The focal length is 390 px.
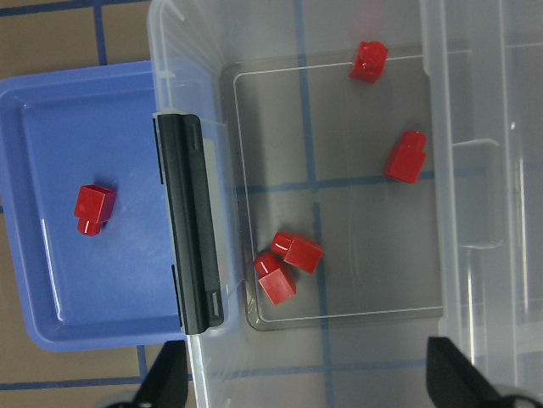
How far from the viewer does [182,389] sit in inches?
5.53

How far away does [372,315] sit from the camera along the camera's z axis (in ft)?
1.59

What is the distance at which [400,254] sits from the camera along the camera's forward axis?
476mm

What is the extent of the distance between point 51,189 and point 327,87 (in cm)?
35.5

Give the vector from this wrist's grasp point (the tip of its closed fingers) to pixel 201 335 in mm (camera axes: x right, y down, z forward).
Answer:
(-72, 49, 162)

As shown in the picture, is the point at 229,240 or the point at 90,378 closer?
the point at 229,240

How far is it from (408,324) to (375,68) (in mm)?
305

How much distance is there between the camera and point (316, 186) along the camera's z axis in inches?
18.52

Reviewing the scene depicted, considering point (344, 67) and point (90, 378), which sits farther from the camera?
point (90, 378)

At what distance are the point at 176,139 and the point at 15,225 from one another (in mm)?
287

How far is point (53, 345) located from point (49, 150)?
0.774 feet

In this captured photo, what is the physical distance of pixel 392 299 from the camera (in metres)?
0.48

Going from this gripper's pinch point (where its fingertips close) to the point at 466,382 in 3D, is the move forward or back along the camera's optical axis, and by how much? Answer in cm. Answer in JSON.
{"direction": "back", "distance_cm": 4.5}

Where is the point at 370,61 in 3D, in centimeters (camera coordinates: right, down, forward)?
(10.0, -14.9, 40.7)

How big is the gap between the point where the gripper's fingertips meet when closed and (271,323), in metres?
0.34

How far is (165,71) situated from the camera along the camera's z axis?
30.1 cm

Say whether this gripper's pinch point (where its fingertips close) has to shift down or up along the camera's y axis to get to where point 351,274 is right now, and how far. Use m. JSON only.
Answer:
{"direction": "down", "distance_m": 0.027}

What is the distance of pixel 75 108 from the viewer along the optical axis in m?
0.47

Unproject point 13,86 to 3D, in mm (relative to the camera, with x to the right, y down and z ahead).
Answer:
(-295, -135, 444)

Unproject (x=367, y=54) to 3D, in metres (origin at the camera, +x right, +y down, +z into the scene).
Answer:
(0.097, -0.155, 0.406)

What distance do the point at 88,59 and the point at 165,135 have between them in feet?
0.81

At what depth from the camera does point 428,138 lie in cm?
46.0

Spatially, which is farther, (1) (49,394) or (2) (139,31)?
(1) (49,394)

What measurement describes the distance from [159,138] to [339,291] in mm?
292

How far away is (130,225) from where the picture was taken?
1.586 ft
